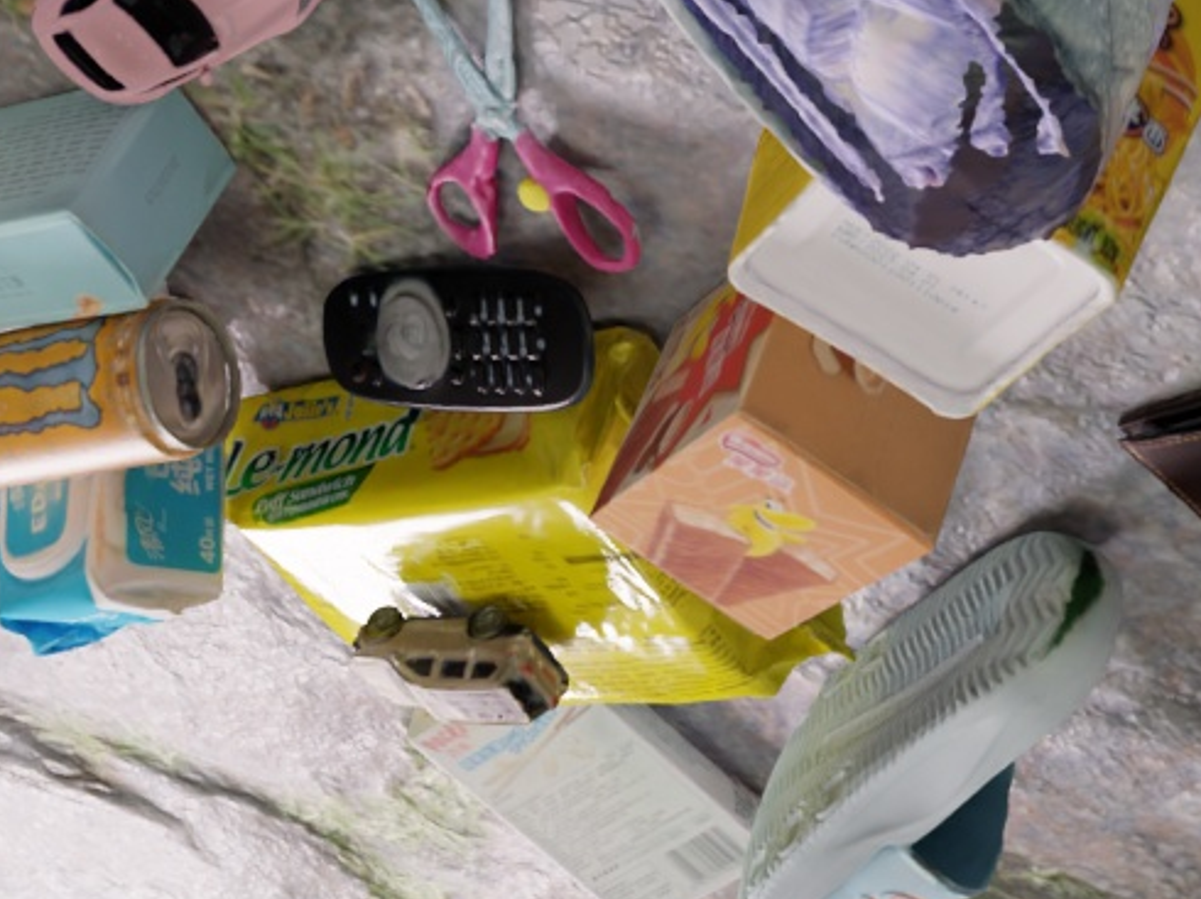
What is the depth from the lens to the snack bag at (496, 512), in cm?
87.8
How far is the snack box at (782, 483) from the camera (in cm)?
72.9
